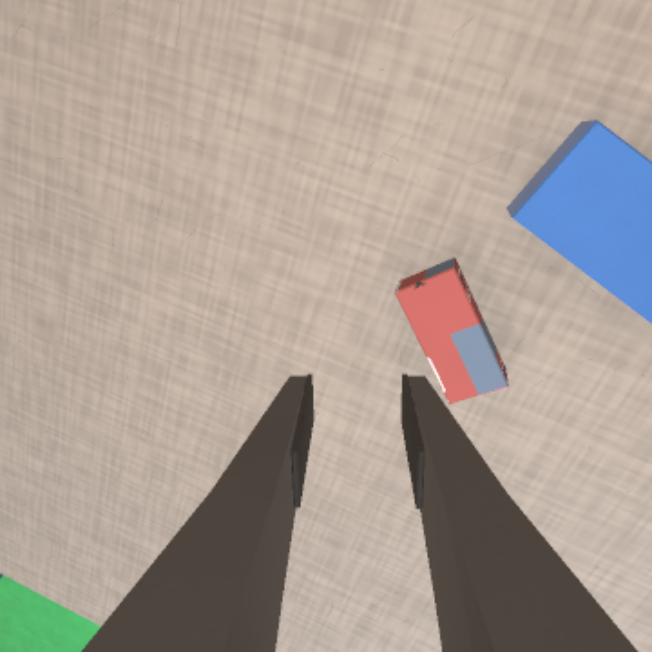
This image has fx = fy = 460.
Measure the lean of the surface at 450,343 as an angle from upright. 90 degrees.
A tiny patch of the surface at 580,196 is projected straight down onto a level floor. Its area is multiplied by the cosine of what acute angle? 0 degrees.
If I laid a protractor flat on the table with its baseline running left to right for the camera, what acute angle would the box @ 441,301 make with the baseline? 62 degrees.
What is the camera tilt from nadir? 27 degrees.
